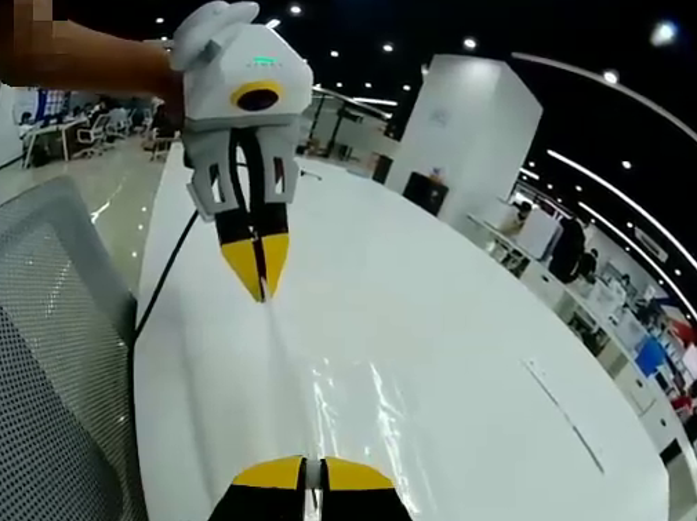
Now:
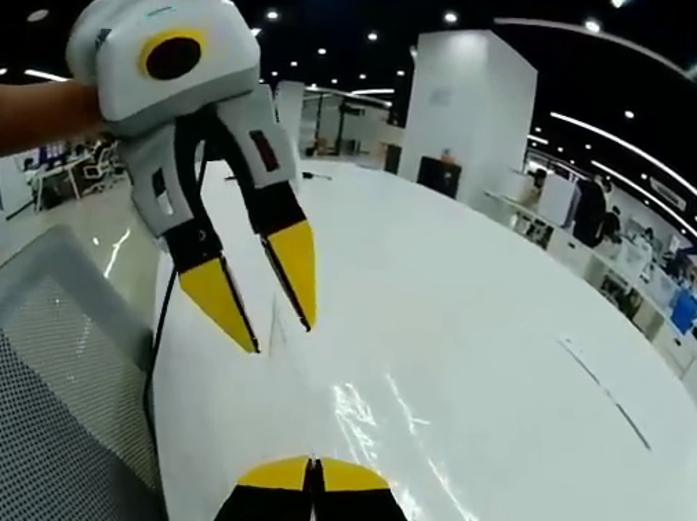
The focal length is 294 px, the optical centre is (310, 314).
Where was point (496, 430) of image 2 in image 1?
[461, 435]
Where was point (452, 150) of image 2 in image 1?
[442, 171]
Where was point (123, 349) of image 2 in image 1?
[104, 312]
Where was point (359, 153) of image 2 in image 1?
[349, 159]
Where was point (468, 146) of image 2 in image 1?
[459, 169]
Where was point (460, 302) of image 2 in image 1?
[434, 314]
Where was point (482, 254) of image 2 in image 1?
[459, 273]
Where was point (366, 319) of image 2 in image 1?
[346, 316]
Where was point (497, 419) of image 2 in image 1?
[463, 425]
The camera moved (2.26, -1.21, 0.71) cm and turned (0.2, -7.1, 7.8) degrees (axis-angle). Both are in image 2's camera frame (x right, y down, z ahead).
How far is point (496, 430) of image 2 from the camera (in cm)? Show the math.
In image 1: (461, 435)
Lens distortion: too large to triangulate
Depth by eye ≈ 23.6 cm
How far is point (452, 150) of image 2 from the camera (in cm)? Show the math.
In image 1: (442, 171)
Lens distortion: too large to triangulate
Depth by eye ≈ 207.8 cm
